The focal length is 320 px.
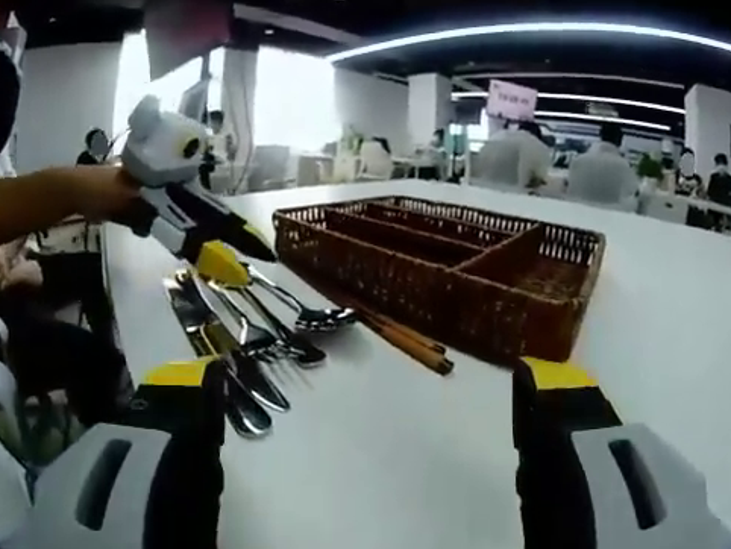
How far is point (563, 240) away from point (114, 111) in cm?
396.3

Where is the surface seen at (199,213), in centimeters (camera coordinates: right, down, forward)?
(-16.4, -5.6, 28.3)

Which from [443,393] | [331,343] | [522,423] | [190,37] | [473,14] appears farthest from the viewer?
[473,14]

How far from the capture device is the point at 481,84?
4.018m

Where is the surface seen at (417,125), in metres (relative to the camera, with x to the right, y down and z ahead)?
(0.817, -2.264, 4.503)

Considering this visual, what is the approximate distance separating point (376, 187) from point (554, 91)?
417.4 centimetres

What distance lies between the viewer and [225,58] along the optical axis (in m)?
3.015

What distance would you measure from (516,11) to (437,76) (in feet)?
6.426

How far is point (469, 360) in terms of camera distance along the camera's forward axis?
21.0cm

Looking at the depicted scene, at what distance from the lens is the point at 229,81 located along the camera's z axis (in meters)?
3.164

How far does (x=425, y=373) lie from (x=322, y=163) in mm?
3571

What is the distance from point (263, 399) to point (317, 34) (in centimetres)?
437.7

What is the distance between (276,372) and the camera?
7.60 inches

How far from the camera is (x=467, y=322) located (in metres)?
0.216

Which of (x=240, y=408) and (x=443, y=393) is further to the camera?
(x=443, y=393)

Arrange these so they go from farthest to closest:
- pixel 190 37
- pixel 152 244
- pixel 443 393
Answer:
1. pixel 190 37
2. pixel 152 244
3. pixel 443 393

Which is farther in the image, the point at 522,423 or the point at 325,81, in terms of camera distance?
the point at 325,81

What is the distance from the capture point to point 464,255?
298 millimetres

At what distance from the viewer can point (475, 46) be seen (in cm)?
323.5

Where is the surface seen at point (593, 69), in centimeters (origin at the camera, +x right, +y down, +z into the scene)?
(286.4, -237.3, 259.4)

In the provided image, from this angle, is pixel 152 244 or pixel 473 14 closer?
pixel 152 244

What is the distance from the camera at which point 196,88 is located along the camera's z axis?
2.607 feet

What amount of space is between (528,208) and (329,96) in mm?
4152
